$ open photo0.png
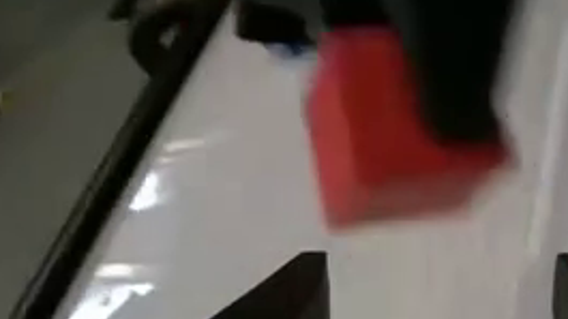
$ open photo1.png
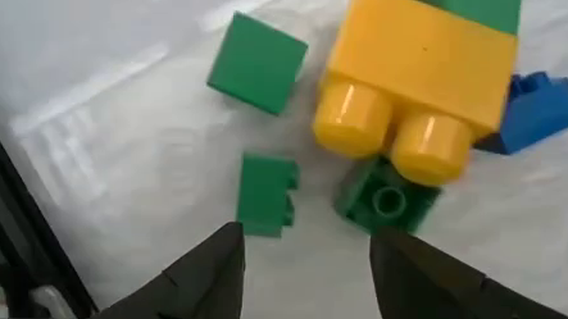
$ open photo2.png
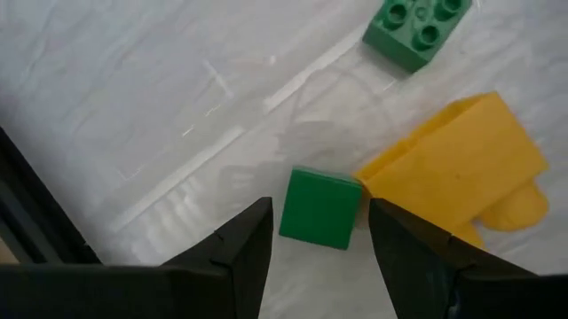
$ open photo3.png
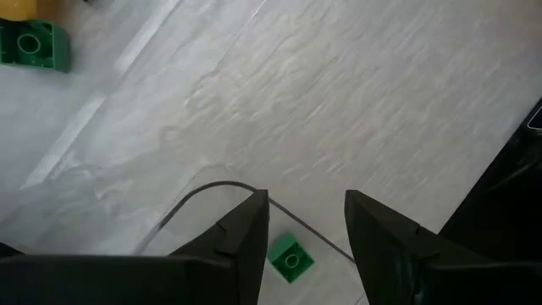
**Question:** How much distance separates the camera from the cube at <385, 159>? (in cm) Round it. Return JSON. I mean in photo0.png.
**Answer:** {"estimate_cm": 12}

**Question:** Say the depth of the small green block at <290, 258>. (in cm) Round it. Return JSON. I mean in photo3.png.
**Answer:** {"estimate_cm": 28}

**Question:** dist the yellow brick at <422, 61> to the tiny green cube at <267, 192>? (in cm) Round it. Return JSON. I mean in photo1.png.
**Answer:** {"estimate_cm": 7}

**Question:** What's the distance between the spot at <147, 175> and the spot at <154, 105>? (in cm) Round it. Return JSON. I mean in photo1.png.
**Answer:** {"estimate_cm": 3}

